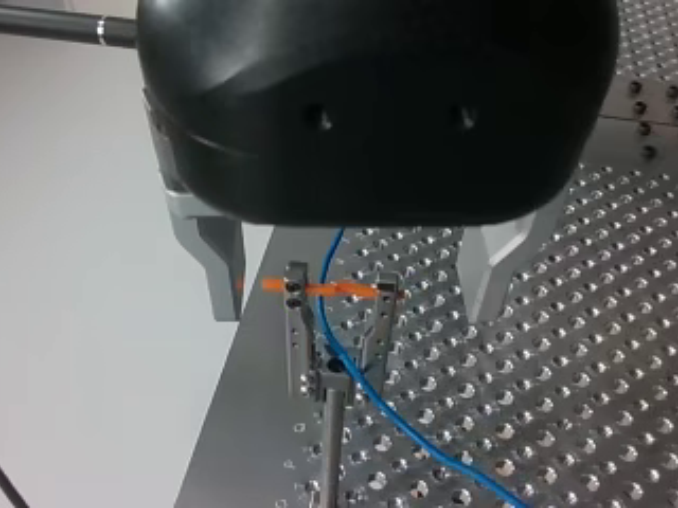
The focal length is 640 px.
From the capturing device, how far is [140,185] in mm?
536

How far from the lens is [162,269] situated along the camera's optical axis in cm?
47.2

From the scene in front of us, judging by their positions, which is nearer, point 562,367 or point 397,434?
point 397,434

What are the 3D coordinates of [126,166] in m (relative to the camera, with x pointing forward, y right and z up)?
(0.552, -0.184, 0.076)

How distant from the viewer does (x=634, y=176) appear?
0.477m

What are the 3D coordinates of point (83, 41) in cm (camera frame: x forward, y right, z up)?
(68.5, -27.3, 22.7)

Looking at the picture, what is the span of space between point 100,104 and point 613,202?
1.505 feet

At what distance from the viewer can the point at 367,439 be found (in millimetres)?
326

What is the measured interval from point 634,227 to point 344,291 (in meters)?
0.323

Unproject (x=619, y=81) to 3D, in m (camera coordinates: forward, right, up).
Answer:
(0.566, 0.238, 0.146)

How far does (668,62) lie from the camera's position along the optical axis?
0.590m

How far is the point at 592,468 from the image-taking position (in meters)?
0.320

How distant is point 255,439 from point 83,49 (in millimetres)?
525

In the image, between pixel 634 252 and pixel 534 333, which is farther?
pixel 634 252

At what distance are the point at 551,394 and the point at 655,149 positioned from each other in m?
0.244

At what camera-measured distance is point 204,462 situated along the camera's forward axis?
1.030 ft

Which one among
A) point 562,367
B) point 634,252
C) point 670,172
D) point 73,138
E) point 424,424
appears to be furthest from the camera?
point 73,138

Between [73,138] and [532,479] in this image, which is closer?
[532,479]

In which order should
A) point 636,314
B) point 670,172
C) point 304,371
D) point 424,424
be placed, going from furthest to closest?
1. point 670,172
2. point 636,314
3. point 424,424
4. point 304,371

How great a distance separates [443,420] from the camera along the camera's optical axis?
0.335m

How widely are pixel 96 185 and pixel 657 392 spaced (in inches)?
17.13

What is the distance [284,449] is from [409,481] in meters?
0.063

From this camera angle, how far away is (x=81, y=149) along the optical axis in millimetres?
566
